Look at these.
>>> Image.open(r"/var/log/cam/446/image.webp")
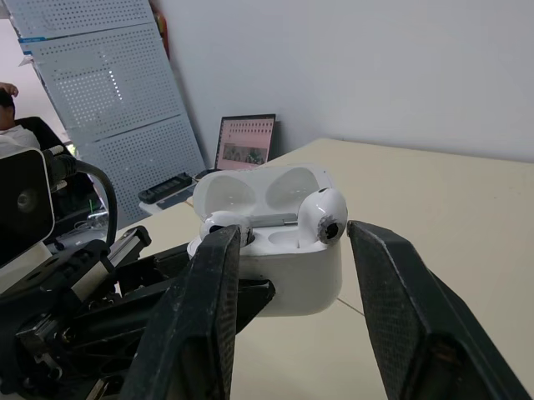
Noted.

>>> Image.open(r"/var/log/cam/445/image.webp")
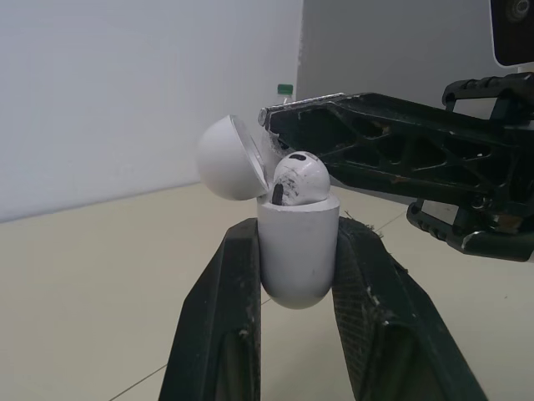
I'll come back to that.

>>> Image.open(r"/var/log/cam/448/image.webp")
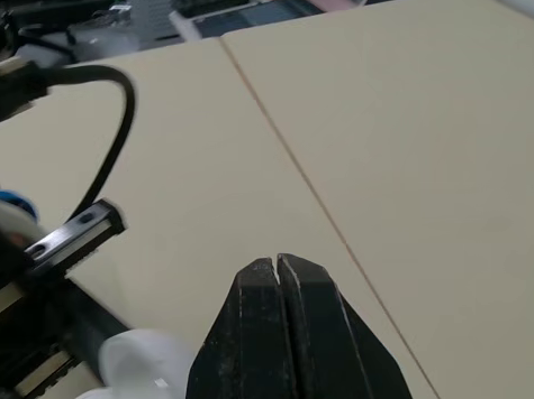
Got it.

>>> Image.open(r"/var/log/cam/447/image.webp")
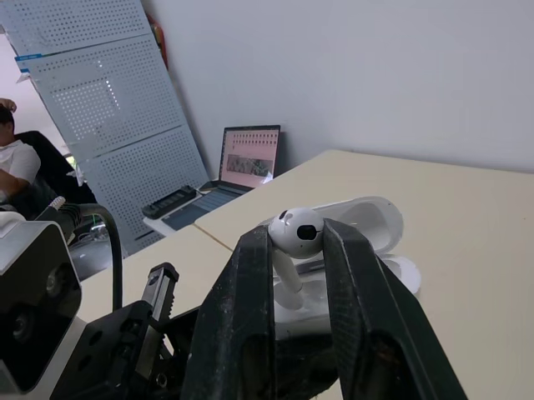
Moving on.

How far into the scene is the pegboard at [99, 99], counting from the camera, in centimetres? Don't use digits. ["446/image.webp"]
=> one hundred sixteen centimetres
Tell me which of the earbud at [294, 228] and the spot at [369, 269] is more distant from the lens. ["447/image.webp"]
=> the earbud at [294, 228]
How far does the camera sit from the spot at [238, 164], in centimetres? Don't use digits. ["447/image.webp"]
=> one hundred twenty-five centimetres
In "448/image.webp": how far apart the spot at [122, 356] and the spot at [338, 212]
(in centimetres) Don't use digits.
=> twenty-nine centimetres
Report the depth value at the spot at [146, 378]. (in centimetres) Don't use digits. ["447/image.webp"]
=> twelve centimetres
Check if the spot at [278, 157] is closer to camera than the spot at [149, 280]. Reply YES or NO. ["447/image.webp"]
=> NO
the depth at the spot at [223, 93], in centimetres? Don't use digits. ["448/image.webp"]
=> fifty-three centimetres
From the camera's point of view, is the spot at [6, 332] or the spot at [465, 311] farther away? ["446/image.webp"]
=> the spot at [6, 332]
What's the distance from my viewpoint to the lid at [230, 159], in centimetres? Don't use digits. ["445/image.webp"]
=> eight centimetres
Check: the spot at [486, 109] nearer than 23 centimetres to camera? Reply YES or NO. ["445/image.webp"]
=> YES
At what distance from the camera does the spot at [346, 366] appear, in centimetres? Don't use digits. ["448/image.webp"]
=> six centimetres
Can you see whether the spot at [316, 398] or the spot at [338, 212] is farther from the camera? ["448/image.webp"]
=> the spot at [338, 212]
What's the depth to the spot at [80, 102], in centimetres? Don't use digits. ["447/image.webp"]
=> one hundred eleven centimetres
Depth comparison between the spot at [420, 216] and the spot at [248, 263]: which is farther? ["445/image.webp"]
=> the spot at [420, 216]
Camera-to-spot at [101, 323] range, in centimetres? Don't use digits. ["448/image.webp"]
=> fourteen centimetres
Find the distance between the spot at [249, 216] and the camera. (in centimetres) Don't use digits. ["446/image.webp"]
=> twelve centimetres
